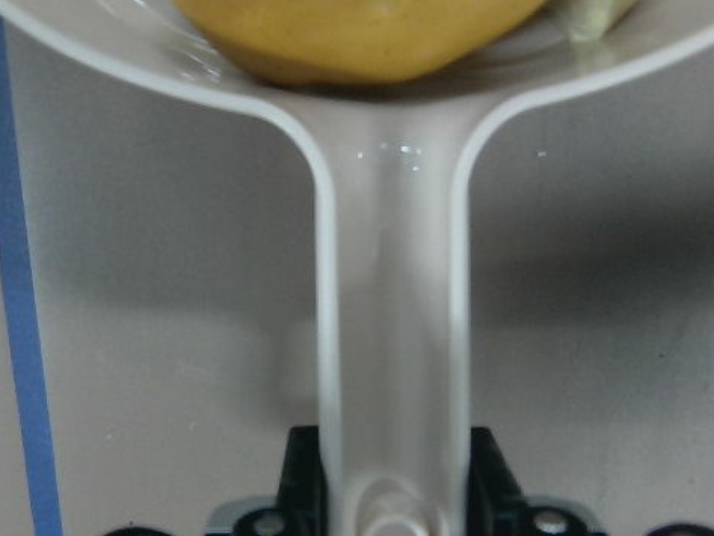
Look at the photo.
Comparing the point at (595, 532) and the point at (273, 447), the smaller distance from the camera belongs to the point at (595, 532).
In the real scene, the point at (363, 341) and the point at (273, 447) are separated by 9.1 cm, point to point.
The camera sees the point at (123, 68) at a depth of 14.7 cm.
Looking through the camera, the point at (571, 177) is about 21.1 cm away.
